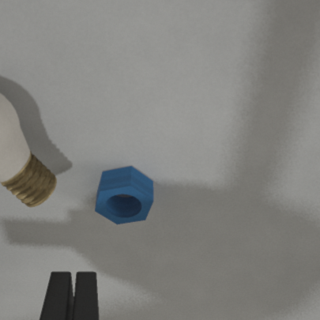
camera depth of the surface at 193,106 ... 10.2 cm
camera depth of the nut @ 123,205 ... 12.3 cm
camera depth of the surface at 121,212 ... 12.0 cm
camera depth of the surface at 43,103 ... 10.0 cm
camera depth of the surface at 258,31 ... 8.9 cm
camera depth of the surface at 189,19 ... 8.6 cm
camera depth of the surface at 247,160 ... 11.5 cm
